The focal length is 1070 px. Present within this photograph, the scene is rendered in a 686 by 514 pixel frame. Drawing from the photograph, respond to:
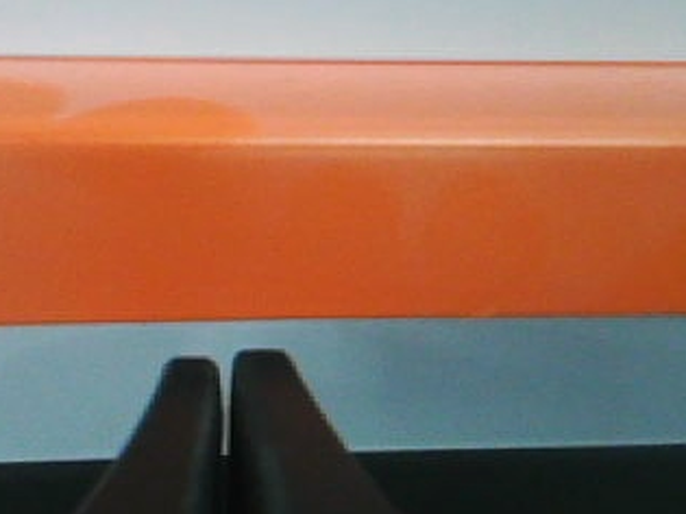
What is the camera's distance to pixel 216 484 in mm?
99

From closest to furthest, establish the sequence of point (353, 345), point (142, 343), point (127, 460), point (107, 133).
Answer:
point (127, 460) → point (107, 133) → point (142, 343) → point (353, 345)

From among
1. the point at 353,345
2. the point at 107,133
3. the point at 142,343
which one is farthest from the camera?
the point at 353,345

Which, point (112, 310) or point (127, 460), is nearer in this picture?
point (127, 460)

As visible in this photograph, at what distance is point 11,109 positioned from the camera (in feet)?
0.385

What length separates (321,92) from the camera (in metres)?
0.129

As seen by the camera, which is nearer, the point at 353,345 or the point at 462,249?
the point at 462,249

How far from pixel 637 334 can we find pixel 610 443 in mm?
25

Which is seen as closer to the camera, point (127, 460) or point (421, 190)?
point (127, 460)

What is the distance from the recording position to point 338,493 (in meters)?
0.089

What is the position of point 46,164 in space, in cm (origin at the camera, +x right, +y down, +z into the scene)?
(-3.2, -1.0, 11.4)

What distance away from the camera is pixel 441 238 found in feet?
0.411

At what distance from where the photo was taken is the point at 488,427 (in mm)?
193

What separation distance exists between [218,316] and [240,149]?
0.066 ft

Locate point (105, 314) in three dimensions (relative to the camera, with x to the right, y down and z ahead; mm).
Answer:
(-27, 7, 121)

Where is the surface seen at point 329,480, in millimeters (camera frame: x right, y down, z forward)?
(-1, 18, 91)

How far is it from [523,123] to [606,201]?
1.3 cm

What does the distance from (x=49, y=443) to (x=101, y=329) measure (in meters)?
0.024

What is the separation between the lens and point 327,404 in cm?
18.4

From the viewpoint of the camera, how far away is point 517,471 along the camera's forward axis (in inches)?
7.90

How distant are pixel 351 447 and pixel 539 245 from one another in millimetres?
64

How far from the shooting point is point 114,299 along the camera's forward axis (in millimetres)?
121

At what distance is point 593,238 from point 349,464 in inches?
1.93
